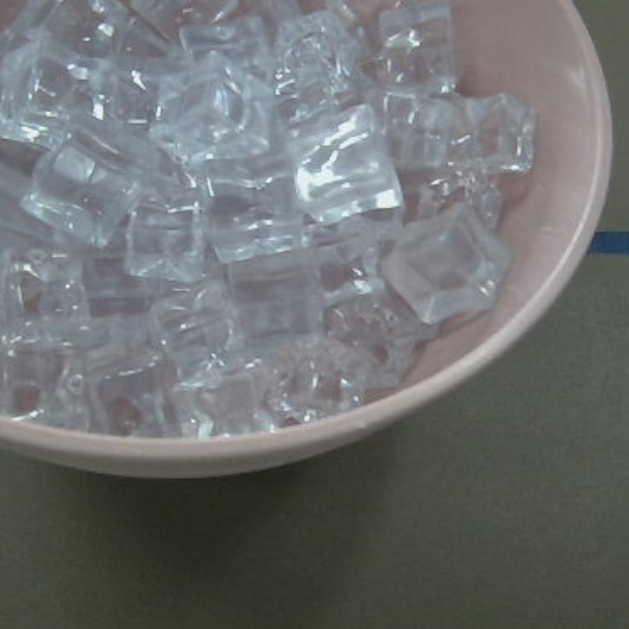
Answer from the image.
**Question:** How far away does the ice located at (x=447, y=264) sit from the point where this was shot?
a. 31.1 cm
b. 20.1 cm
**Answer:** b

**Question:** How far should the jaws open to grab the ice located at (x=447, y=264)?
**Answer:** 2.8 cm

